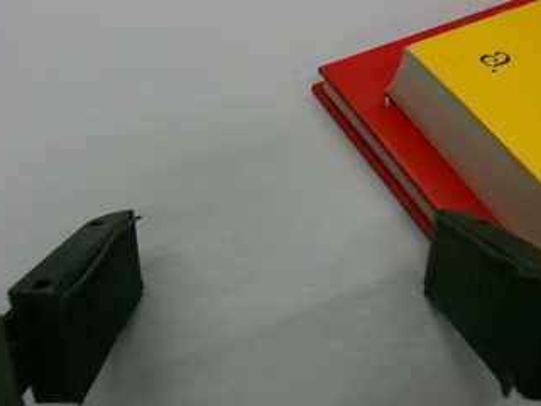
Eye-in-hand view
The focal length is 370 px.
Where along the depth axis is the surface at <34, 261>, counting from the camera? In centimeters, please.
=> Estimated at 10 cm.
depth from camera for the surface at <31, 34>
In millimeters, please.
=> Estimated at 148 mm.
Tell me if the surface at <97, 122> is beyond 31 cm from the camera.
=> No
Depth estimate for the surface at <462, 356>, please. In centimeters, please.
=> Approximately 10 cm.
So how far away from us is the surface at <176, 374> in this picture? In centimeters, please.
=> 9 cm.
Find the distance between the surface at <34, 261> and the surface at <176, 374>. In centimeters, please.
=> My estimate is 5 cm.
